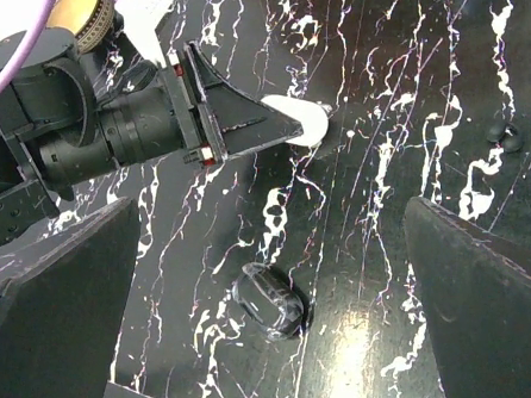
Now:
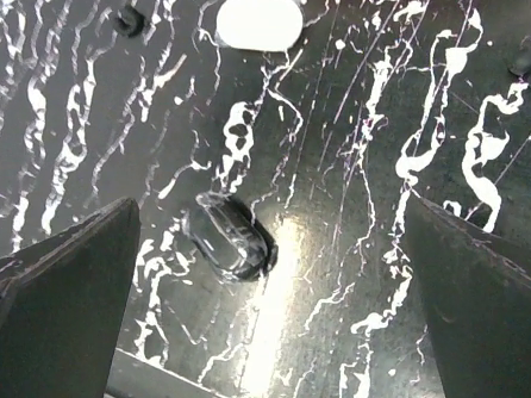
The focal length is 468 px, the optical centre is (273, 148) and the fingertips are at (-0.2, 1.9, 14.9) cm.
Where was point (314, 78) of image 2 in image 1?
[332, 162]
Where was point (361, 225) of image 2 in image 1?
[380, 280]
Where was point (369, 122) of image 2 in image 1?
[379, 193]
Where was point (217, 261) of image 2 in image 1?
[261, 319]
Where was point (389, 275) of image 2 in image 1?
[408, 321]
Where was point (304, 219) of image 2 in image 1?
[333, 280]
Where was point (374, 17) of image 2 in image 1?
[375, 109]
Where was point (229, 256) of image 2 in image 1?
[271, 314]
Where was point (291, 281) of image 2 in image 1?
[326, 335]
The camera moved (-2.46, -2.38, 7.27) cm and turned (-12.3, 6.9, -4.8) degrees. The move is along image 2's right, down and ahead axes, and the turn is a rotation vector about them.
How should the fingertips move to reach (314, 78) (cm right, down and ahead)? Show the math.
In image 1: (332, 162)
Lens distortion: small
Corrected for the turn = (332, 162) rotated by (12.3, -6.9, 4.8) degrees = (279, 63)
Parallax in x = 279 − 314 = -35 px
Pixels from centre = 279 − 273 = 6 px
Depth = (focal length × move right − pixels from centre × move ahead) ÷ parallax = (468 × (-2.46) − 6 × 7.27) ÷ (-35) = (-1151.28 − 43.62) ÷ (-35) = -1194.9 ÷ (-35) = 34.1 cm
Right of the camera = (x − centre x) × depth ÷ focal length = (314 − 273) × 34.1 ÷ 468 = 3.0 cm
Down from the camera = (y − centre y) × depth ÷ focal length = (78 − 148) × 34.1 ÷ 468 = -5.1 cm
From the fingertips = (right, down, depth) − fingertips = (3.0, -5.1, 34.1) − (-0.2, 1.9, 14.9) = (3.2, -7.0, 19.2) cm
Between the fingers? no
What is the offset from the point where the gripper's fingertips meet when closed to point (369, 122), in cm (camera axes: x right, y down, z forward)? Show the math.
In image 1: (379, 193)
Lens distortion: small
Corrected for the turn = (379, 193) rotated by (12.3, -6.9, 4.8) degrees = (321, 98)
Parallax in x = 321 − 369 = -48 px
Pixels from centre = 321 − 273 = 48 px
Depth = (focal length × move right − pixels from centre × move ahead) ÷ parallax = (468 × (-2.46) − 48 × 7.27) ÷ (-48) = (-1151.28 − 348.96) ÷ (-48) = -1500.24 ÷ (-48) = 31.3 cm
Right of the camera = (x − centre x) × depth ÷ focal length = (369 − 273) × 31.3 ÷ 468 = 6.4 cm
Down from the camera = (y − centre y) × depth ÷ focal length = (122 − 148) × 31.3 ÷ 468 = -1.7 cm
From the fingertips = (right, down, depth) − fingertips = (6.4, -1.7, 31.3) − (-0.2, 1.9, 14.9) = (6.6, -3.6, 16.4) cm
Between the fingers? no
